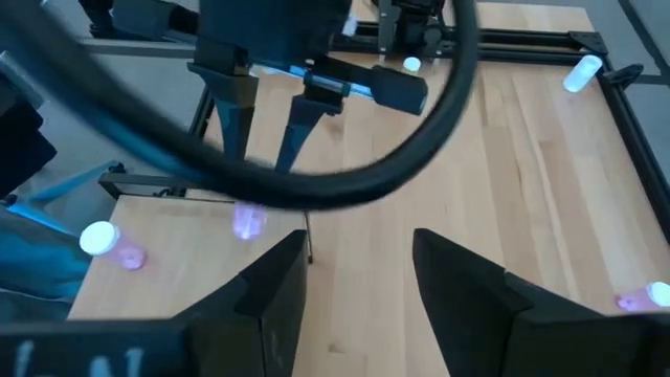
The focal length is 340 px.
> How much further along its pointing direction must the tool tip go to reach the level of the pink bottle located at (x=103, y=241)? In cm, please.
13.7
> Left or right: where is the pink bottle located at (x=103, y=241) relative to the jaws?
left
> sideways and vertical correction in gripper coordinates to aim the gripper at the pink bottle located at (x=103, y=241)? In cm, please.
19.6 left; 8.0 down
